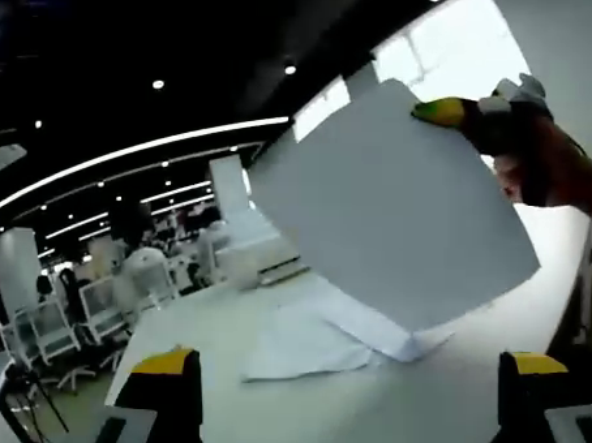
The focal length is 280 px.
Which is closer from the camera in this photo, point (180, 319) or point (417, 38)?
point (180, 319)

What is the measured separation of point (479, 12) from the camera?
5.046 feet

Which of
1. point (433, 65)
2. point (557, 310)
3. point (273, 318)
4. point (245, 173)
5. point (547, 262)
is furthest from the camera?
point (245, 173)

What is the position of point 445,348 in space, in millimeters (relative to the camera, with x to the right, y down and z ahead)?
(178, 159, 276)

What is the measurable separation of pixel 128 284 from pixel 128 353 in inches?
80.86

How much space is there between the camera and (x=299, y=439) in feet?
0.692

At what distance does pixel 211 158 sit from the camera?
231.31 inches

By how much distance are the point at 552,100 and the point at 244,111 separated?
13.928 ft

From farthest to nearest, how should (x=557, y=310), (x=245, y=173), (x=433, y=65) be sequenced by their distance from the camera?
1. (x=245, y=173)
2. (x=433, y=65)
3. (x=557, y=310)

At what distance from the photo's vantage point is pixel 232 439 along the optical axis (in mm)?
227

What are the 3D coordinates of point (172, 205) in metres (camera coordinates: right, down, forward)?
(-2.802, -0.369, 5.766)

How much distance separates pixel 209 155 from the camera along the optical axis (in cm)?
588.1

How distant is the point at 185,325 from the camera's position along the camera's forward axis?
694 mm

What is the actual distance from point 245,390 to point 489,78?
2721 millimetres

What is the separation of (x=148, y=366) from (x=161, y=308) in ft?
3.484

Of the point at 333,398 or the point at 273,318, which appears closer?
the point at 333,398

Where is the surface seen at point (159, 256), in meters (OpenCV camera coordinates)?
(-1.369, 0.327, 2.482)

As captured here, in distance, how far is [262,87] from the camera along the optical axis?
146.68 inches

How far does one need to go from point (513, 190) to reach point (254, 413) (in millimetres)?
398

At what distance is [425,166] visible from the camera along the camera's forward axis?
0.210 meters

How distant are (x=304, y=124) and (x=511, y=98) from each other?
4711mm

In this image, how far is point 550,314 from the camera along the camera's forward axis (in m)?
0.220

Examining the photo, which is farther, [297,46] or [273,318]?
[297,46]
